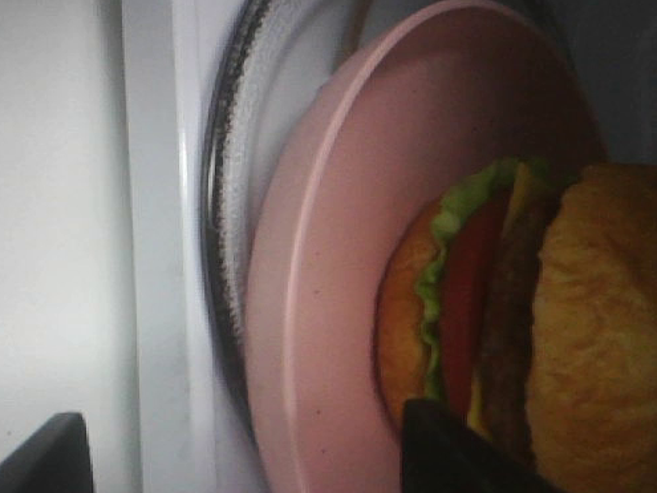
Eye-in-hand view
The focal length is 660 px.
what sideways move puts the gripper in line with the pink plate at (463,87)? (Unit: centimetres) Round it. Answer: Right by 8 centimetres
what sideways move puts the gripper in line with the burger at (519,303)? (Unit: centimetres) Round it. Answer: Right by 8 centimetres
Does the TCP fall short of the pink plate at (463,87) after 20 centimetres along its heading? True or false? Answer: False
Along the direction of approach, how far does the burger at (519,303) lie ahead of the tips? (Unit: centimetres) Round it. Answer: 6 centimetres
